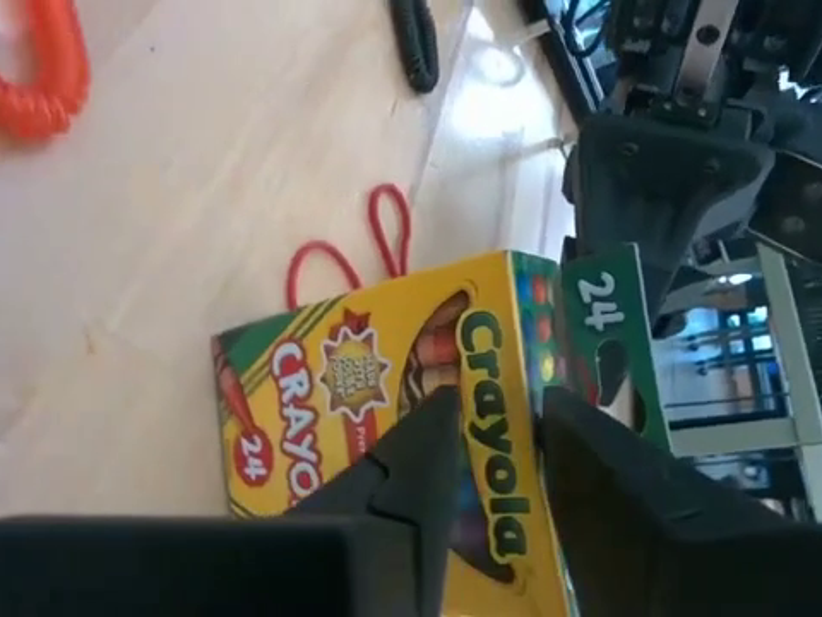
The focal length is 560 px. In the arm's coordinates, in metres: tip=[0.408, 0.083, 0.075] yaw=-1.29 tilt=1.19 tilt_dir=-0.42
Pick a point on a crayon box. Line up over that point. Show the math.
Crayon box: pixel (326, 369)
Where the gripper would land: (359, 428)
Gap right in the picture ~ -0.007 m
Gap up in the picture ~ 0.013 m
Picture right, in the arm's axes = (cos(yaw), sin(yaw)) = (cos(-1.29), sin(-1.29)) = (0.277, -0.961)
Picture up, in the arm's axes = (-sin(yaw), cos(yaw)) = (0.961, 0.277)
Move = gap right * picture right + gap up * picture up = -0.007 * (0.277, -0.961) + 0.013 * (0.961, 0.277) = (0.011, 0.010) m
Target = tip + move = (0.408, 0.083) + (0.011, 0.010) = (0.419, 0.093) m
Distance to move = sqrt(0.011**2 + 0.010**2) = 0.015 m
Lined up already (within 0.02 m)? 0.015 < 0.02, so yes
